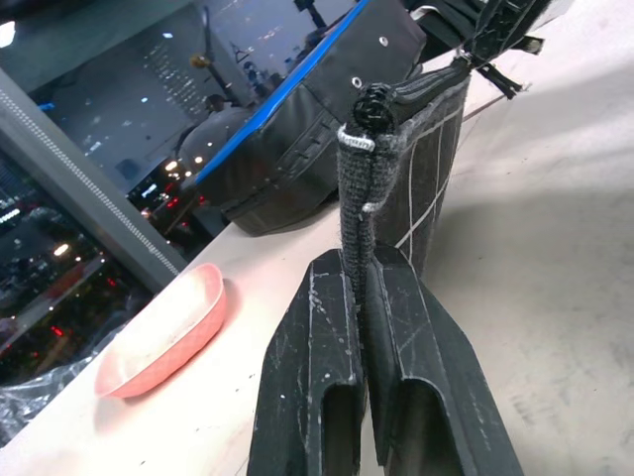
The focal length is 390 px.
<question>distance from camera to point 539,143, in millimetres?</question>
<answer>279</answer>
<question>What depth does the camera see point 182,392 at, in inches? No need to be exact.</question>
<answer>13</answer>
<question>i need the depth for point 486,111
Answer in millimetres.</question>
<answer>373</answer>
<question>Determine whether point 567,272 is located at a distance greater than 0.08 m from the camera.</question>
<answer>Yes.</answer>
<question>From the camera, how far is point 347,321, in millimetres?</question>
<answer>66</answer>
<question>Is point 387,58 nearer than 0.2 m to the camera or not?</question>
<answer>No.</answer>
